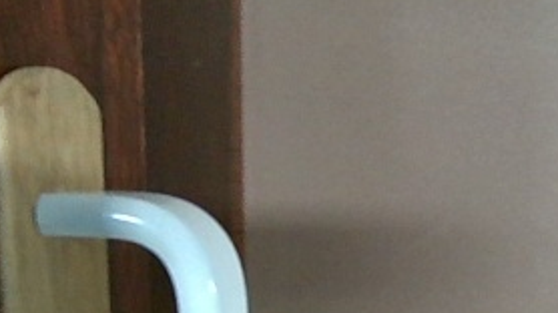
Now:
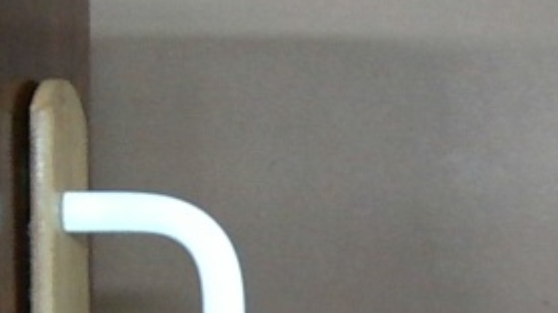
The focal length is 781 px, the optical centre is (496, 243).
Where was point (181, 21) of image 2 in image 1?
out of view
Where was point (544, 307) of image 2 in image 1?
out of view
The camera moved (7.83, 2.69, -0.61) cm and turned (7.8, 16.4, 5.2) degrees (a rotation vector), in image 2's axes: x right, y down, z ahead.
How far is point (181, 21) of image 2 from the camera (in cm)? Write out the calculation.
In image 1: out of view, so can't triangulate
Depth by eye ≈ 28.2 cm
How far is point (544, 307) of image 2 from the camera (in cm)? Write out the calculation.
In image 1: out of view, so can't triangulate
Depth by eye ≈ 30.4 cm
